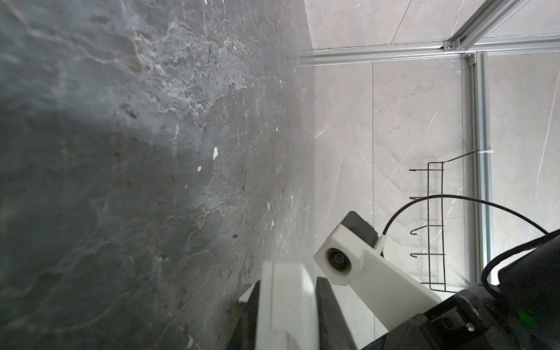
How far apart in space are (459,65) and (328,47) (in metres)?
0.39

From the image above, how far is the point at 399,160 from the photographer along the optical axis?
29.06 inches

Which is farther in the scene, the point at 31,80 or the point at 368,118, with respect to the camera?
the point at 368,118

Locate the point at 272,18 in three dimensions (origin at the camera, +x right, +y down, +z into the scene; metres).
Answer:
(-0.006, -0.145, 0.235)

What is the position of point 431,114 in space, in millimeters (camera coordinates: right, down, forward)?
(457, -170, 712)

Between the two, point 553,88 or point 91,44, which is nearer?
point 91,44

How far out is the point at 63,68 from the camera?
57 mm

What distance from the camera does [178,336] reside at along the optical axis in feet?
0.35

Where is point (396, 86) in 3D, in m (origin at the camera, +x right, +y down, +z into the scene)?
(0.362, -0.257, 0.732)

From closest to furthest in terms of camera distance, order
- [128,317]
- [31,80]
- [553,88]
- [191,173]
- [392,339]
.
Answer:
[31,80], [128,317], [191,173], [392,339], [553,88]

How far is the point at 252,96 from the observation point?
7.20 inches

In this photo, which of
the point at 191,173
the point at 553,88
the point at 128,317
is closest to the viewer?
the point at 128,317

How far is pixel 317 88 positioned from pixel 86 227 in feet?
2.56

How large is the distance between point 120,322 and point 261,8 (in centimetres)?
20.9

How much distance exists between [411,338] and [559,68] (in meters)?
0.94

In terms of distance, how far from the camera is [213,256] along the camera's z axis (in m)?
0.13

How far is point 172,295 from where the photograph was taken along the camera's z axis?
0.329 ft

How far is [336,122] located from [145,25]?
740 millimetres

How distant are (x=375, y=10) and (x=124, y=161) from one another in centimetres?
63.7

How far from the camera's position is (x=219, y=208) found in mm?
135

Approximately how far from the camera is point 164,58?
8.9cm

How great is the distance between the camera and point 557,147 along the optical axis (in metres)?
0.65

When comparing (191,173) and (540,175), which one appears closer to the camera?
(191,173)
